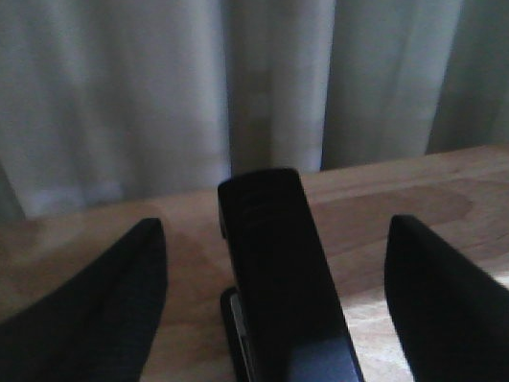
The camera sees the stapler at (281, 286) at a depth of 0.178 m.
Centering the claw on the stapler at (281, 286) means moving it 0.002 m to the right and 0.048 m down.
